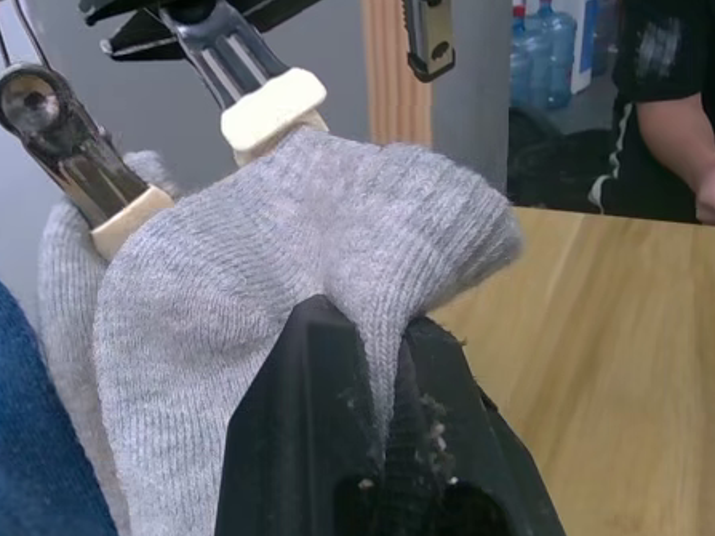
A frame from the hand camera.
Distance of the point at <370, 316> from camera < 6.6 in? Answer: yep
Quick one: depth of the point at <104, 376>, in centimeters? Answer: Close to 10.5 cm.
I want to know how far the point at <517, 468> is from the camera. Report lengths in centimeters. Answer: I'd say 6.9 cm.
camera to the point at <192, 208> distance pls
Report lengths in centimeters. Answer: Depth: 11.4 cm.
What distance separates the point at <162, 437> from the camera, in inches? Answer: Looks like 3.9 in.
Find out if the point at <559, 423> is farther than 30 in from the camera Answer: nope
